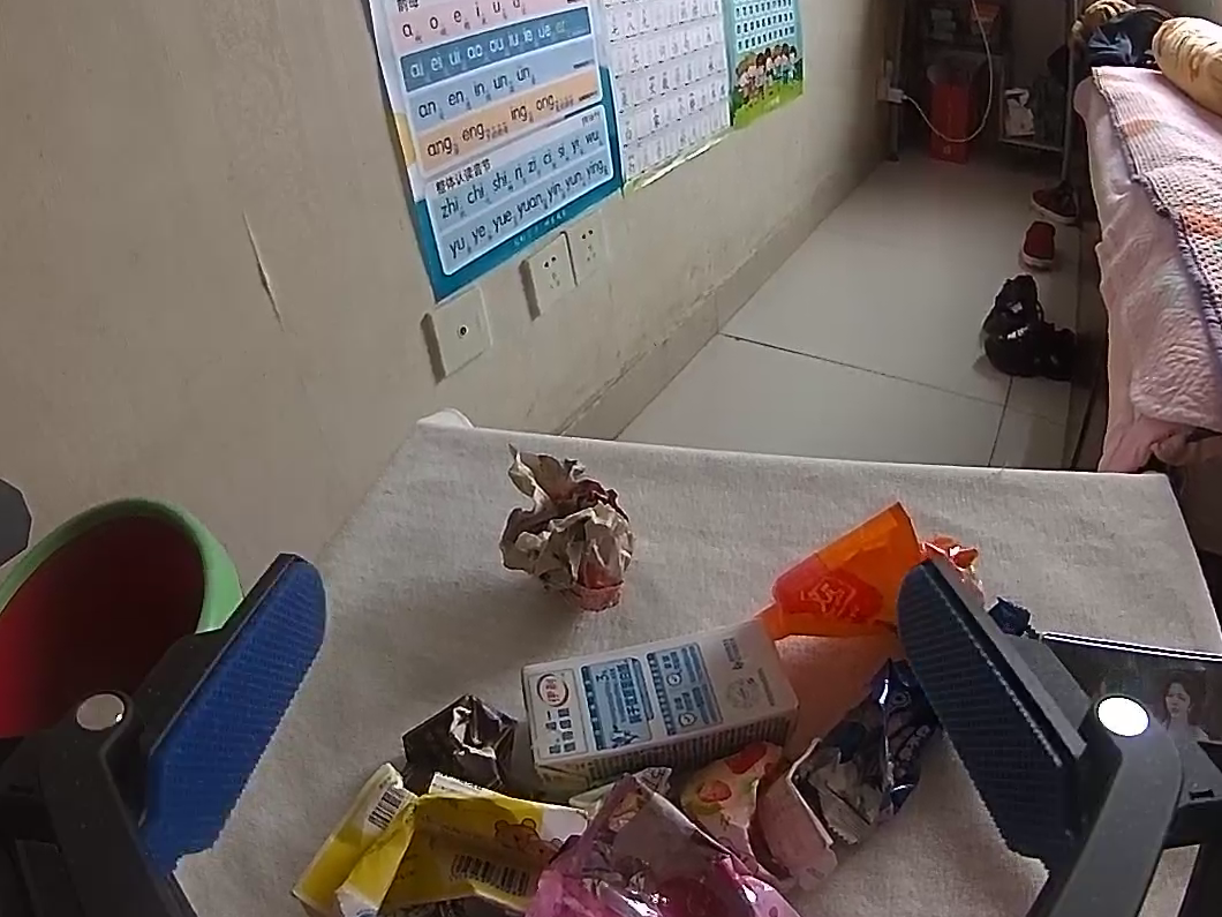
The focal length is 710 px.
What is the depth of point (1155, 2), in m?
1.673
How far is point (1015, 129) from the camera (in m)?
2.070
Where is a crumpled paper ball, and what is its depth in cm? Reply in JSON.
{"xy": [567, 542], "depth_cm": 33.6}
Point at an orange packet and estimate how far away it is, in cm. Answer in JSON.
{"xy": [845, 583], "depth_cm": 29.0}
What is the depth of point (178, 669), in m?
0.072
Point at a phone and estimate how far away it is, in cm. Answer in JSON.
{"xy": [1174, 699], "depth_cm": 23.7}
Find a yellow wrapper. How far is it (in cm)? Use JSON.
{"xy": [437, 855], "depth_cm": 20.4}
